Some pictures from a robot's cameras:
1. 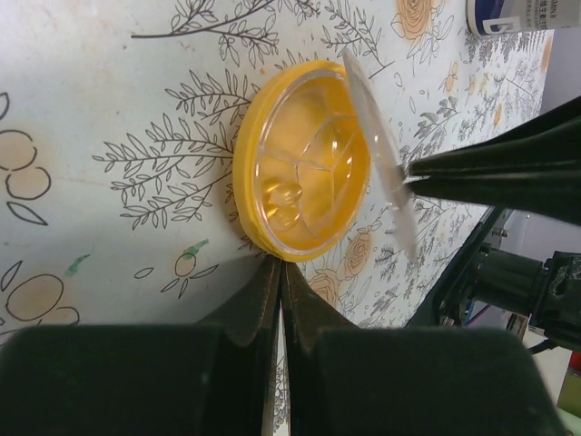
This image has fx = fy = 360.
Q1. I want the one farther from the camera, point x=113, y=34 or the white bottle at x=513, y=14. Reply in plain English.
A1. From the camera's viewpoint, the farther of point x=113, y=34 and the white bottle at x=513, y=14 is the white bottle at x=513, y=14.

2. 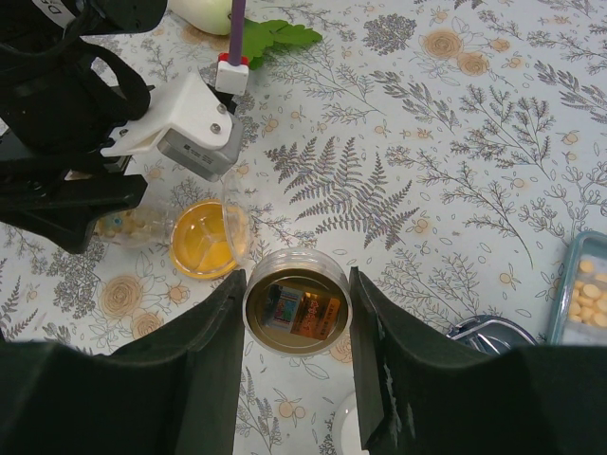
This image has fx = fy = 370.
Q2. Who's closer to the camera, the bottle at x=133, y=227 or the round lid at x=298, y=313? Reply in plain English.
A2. Weighing the bottle at x=133, y=227 against the round lid at x=298, y=313 for camera distance, the nearer is the round lid.

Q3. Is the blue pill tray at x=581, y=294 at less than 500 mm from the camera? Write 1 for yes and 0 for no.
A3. 1

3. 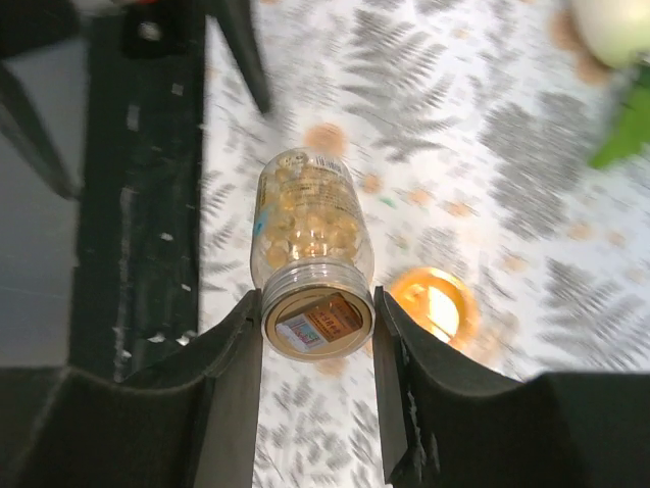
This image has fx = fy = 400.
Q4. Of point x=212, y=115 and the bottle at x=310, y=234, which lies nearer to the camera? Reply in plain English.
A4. Looking at point x=212, y=115 and the bottle at x=310, y=234, what sits nearer the lens is the bottle at x=310, y=234.

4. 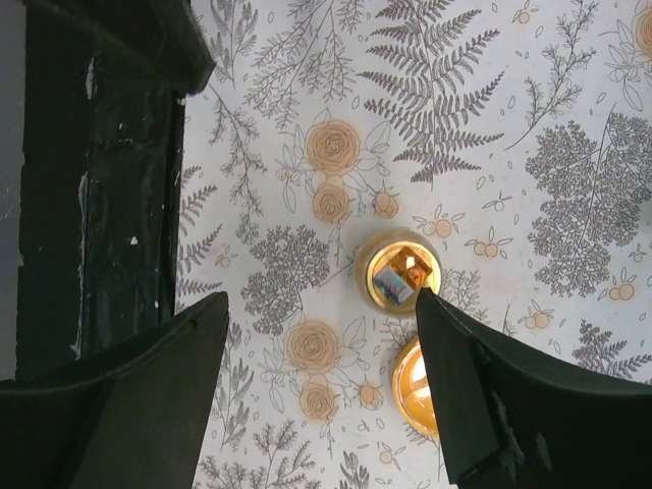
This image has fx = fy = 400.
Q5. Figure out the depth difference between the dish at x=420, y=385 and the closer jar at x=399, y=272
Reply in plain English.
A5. Measured from the camera, the dish at x=420, y=385 sits behind the jar at x=399, y=272 by 91 mm.

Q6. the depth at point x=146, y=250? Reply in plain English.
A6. The photo places point x=146, y=250 at a depth of 309 mm.

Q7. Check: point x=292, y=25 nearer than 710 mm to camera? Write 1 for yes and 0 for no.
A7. 1

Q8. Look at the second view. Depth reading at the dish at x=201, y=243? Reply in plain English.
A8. The dish at x=201, y=243 has a depth from the camera of 342 mm.

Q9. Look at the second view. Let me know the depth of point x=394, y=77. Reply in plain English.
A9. The range from the camera to point x=394, y=77 is 387 mm.

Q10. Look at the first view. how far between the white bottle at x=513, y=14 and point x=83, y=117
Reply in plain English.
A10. Straight-line distance, the white bottle at x=513, y=14 to point x=83, y=117: 256 mm.

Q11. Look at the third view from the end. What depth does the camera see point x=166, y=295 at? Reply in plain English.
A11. From the lens, point x=166, y=295 is about 332 mm away.

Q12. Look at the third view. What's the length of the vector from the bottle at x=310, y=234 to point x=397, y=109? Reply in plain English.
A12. The distance of the bottle at x=310, y=234 from point x=397, y=109 is about 255 mm.

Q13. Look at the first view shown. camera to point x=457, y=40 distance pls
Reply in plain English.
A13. Measured from the camera, point x=457, y=40 is 235 mm away.

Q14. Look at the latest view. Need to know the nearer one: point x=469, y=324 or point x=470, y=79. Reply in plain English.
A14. Between point x=469, y=324 and point x=470, y=79, the one more in the foreground is point x=469, y=324.

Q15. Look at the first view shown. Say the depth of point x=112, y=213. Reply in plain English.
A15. Point x=112, y=213 sits 98 mm from the camera.

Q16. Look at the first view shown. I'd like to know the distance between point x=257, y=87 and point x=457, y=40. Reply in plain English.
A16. The direct distance between point x=257, y=87 and point x=457, y=40 works out to 183 mm.

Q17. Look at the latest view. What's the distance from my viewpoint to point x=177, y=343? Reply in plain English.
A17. The depth of point x=177, y=343 is 99 mm.

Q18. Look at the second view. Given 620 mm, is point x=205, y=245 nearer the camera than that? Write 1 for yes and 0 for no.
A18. 1

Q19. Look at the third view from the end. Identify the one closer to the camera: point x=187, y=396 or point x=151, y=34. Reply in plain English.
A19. Comparing point x=187, y=396 with point x=151, y=34, the nearer to the camera is point x=187, y=396.

